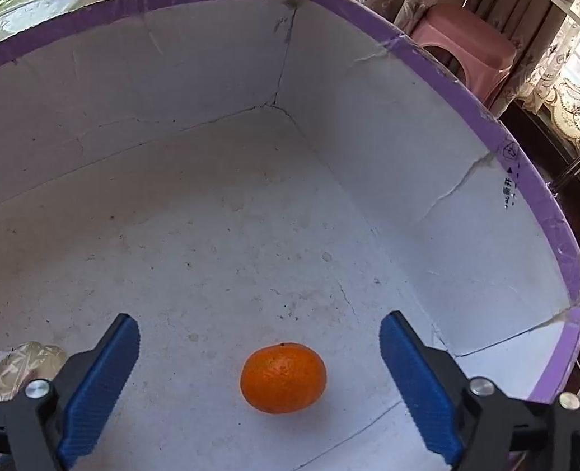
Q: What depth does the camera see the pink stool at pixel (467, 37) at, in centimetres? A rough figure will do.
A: From the viewpoint of this photo, the pink stool at pixel (467, 37) is 71 centimetres away.
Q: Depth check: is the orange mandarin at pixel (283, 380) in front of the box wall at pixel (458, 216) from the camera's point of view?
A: Yep.
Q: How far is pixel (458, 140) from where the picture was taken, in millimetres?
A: Pixel (458, 140) sits 152 millimetres from the camera.
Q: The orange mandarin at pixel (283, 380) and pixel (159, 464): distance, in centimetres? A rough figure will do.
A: The orange mandarin at pixel (283, 380) and pixel (159, 464) sit about 9 centimetres from each other.
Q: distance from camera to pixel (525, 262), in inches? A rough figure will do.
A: Relative to the camera, pixel (525, 262) sits at a depth of 5 inches.
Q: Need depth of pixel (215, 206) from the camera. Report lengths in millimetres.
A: From the lens, pixel (215, 206) is about 216 millimetres away.
